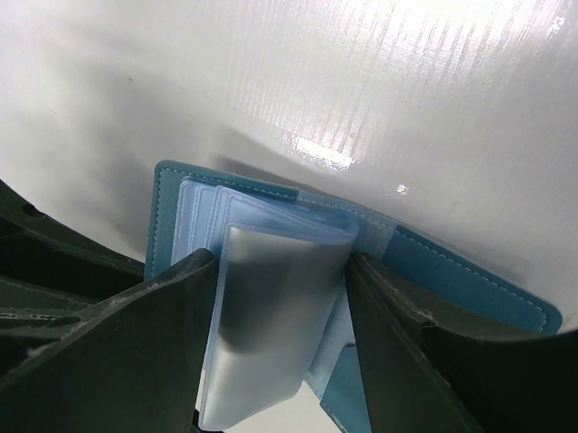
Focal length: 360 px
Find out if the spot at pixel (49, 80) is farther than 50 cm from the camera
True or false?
false

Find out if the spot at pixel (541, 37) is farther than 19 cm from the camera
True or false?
false

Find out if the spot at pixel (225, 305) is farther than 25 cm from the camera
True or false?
false

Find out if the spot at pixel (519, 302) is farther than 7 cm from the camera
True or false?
true

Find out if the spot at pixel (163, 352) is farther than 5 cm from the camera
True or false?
true

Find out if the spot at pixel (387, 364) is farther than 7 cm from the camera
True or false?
true

